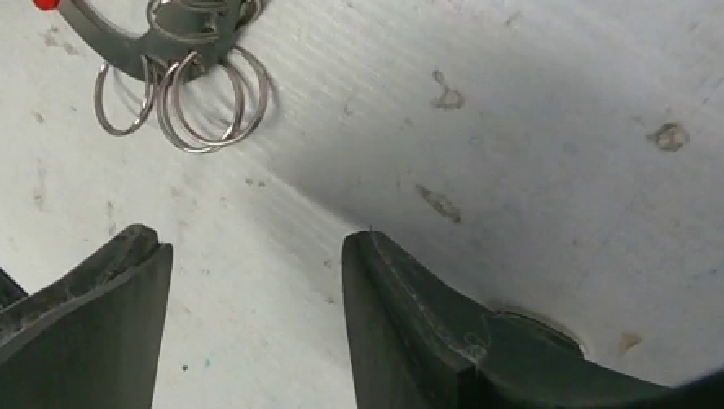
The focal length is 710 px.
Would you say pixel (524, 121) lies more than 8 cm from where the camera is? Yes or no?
Yes.
